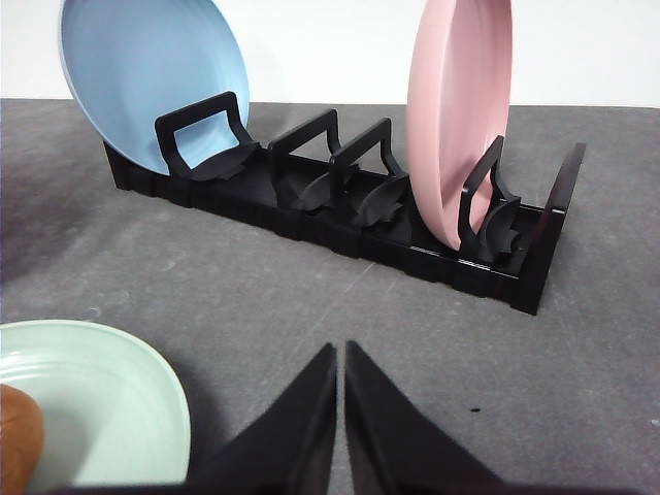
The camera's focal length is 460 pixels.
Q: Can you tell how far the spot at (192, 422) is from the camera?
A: roughly 0.244 metres
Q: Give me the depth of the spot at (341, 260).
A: roughly 0.364 metres
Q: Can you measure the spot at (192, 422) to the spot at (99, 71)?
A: roughly 0.313 metres
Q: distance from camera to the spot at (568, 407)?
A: roughly 0.250 metres
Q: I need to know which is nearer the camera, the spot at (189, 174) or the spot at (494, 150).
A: the spot at (494, 150)
